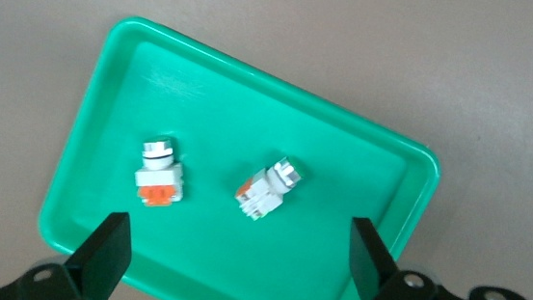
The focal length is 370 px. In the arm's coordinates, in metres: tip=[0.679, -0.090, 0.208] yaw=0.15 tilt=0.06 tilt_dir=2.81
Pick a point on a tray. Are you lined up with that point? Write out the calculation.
Tray: at (221, 265)
Where the gripper would land: (264, 146)
Gap right in the image ~ -0.049 m
Gap up in the image ~ -0.129 m
Image right, in the arm's axes = (cos(yaw), sin(yaw)) = (cos(0.15), sin(0.15)) = (0.989, 0.149)
Image up, in the arm's axes = (-sin(yaw), cos(yaw)) = (-0.149, 0.989)
Move = gap right * image right + gap up * image up = -0.049 * (0.989, 0.149) + (-0.129) * (-0.149, 0.989) = (-0.029, -0.135) m
Goal = tip + move = (0.679, -0.090) + (-0.029, -0.135) = (0.650, -0.225) m
Distance to move = sqrt((-0.029)**2 + (-0.135)**2) = 0.138 m
Lined up (within 0.02 m)? 0.138 >= 0.02, so no
